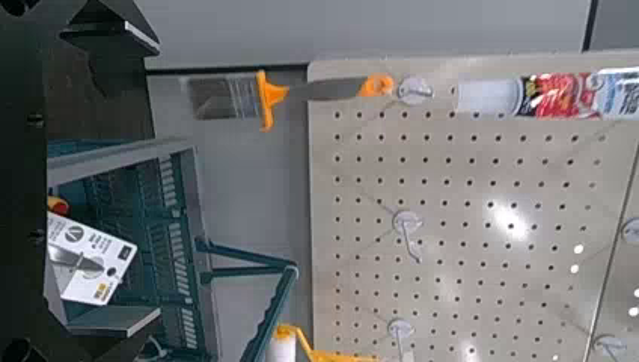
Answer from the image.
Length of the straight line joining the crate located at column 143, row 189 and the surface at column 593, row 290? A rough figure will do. 593 millimeters
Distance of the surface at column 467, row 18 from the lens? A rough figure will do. 417 millimeters
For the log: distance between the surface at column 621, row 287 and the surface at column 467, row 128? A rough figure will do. 298 millimeters
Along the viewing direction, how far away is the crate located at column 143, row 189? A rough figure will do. 382 millimeters
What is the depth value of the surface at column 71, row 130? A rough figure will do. 392 millimeters
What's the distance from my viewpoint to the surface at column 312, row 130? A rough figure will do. 443 millimeters
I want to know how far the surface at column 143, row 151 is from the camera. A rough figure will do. 280 millimeters
